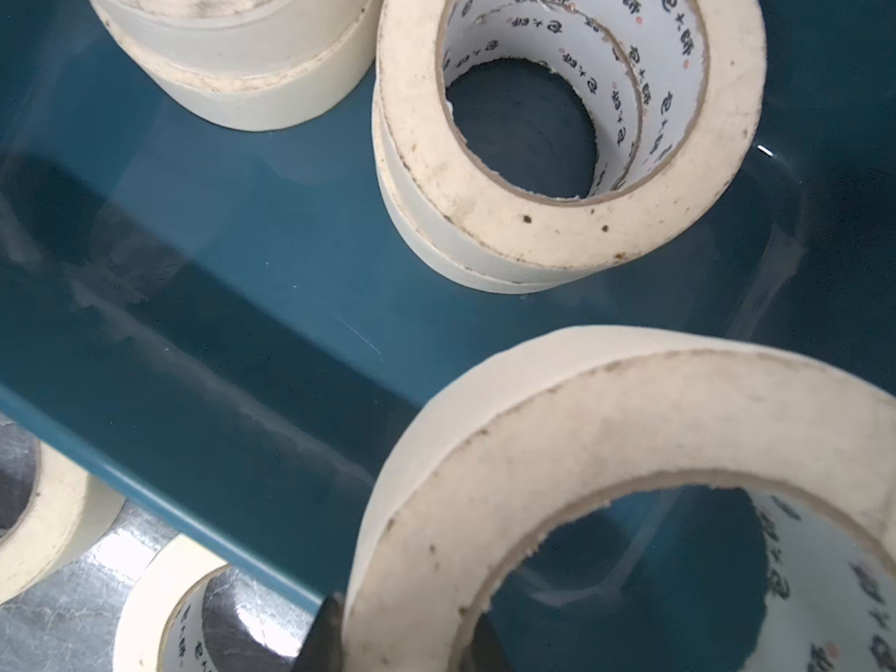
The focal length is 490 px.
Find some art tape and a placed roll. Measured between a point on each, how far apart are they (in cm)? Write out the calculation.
Art tape: at (241, 20), depth ≈ 15.1 cm
Placed roll: at (629, 5), depth ≈ 16.2 cm
Offset in the image plane ≈ 12.5 cm
Depth offset = 16.2 - 15.1 = 1.1 cm
Distance = √(offset in the image plane² + depth offset²) = √(12.5² + 1.1²) = 12.5 cm
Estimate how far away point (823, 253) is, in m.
0.202
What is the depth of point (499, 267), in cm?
15.9
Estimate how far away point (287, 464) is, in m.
0.208
